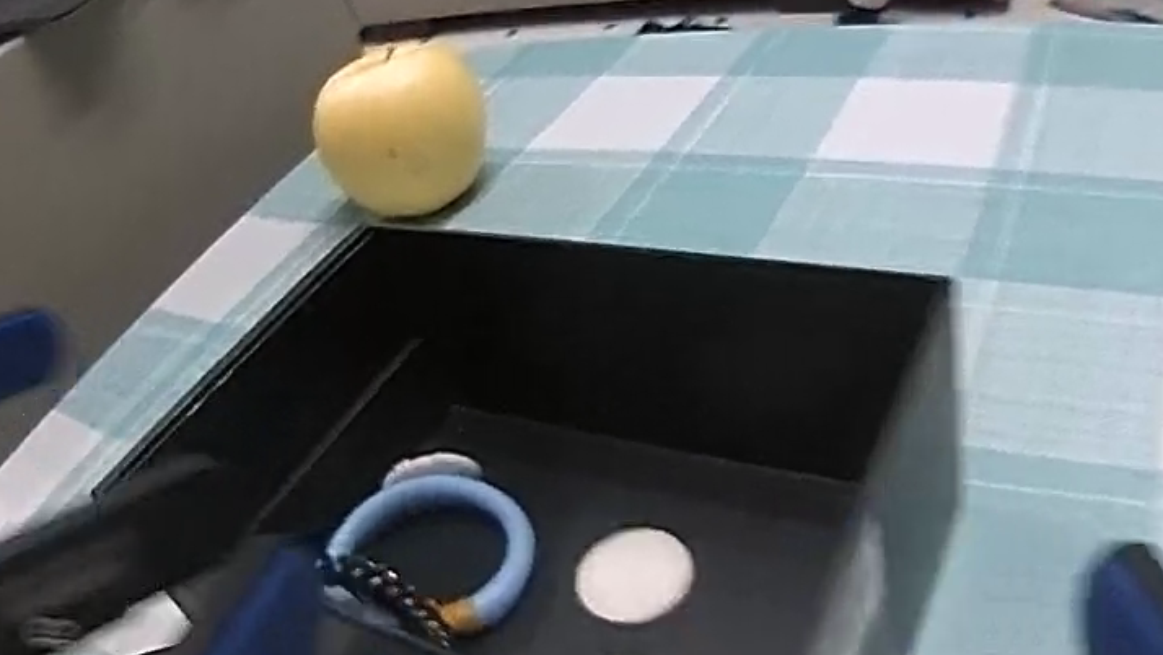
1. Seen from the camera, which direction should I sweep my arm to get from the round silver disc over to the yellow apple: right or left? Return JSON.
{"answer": "left"}
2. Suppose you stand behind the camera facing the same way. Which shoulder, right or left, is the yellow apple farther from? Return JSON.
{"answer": "right"}
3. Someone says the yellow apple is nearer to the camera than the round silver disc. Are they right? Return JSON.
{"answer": "no"}
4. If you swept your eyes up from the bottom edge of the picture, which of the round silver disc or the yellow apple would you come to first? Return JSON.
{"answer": "the round silver disc"}
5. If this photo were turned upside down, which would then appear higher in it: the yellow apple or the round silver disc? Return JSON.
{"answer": "the round silver disc"}
